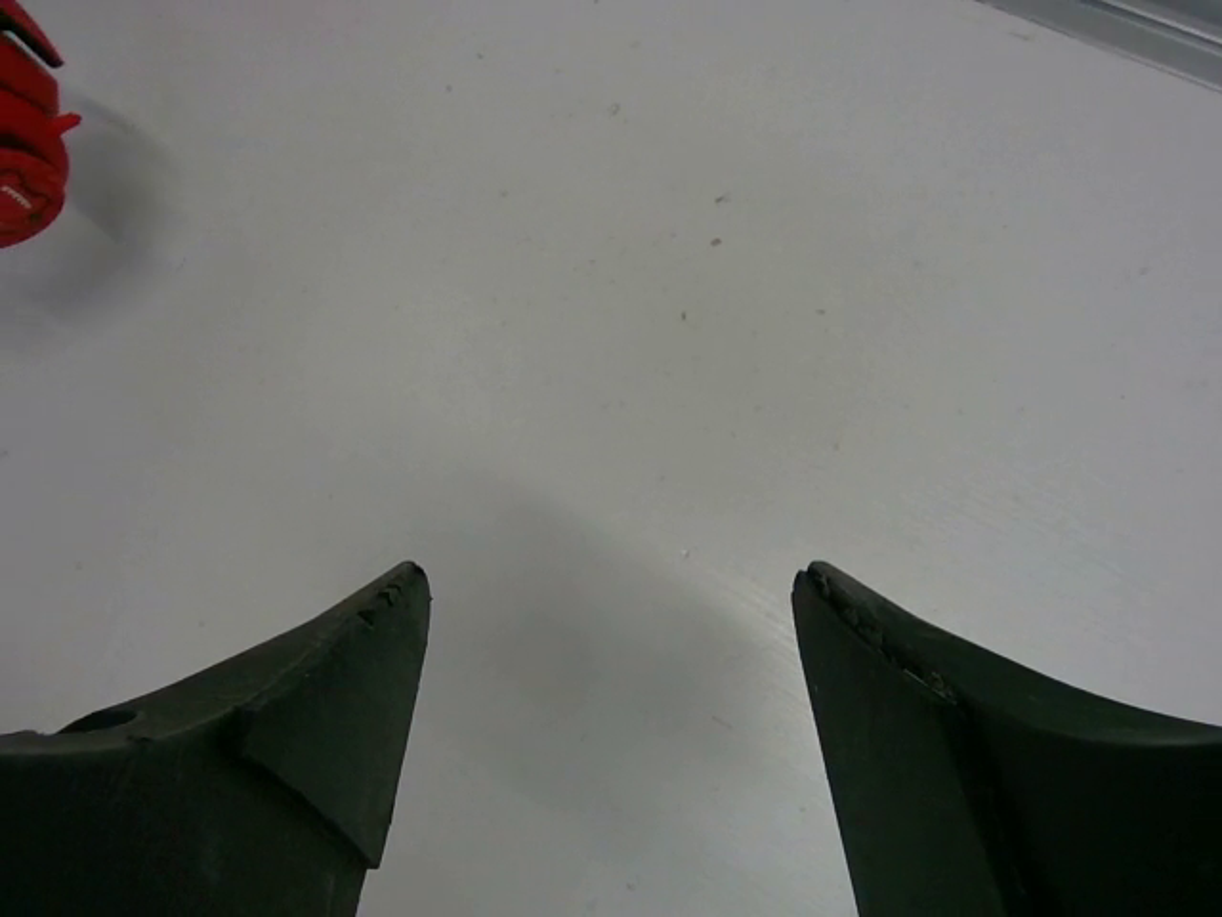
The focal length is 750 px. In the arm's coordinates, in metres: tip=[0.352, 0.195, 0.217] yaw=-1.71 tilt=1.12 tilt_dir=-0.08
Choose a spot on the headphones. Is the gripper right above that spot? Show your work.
Headphones: pixel (35, 125)
Spot straight below the gripper: (674, 637)
Gap right in the picture ≈ -0.279 m
Gap up in the picture ≈ 0.225 m
Picture right, in the arm's axes = (cos(yaw), sin(yaw)) = (cos(-1.71), sin(-1.71)) = (-0.139, -0.990)
Picture up, in the arm's axes = (-sin(yaw), cos(yaw)) = (0.990, -0.139)
Move = gap right × picture right + gap up × picture up = -0.279 × (-0.139, -0.990) + 0.225 × (0.990, -0.139) = (0.262, 0.245) m
Target = tip + move = (0.352, 0.195) + (0.262, 0.245) = (0.614, 0.440) m
Length of the move = √(0.262² + 0.245²) = 0.359 m
Lined up (within 0.02 m)? 0.359 ≥ 0.02, so no
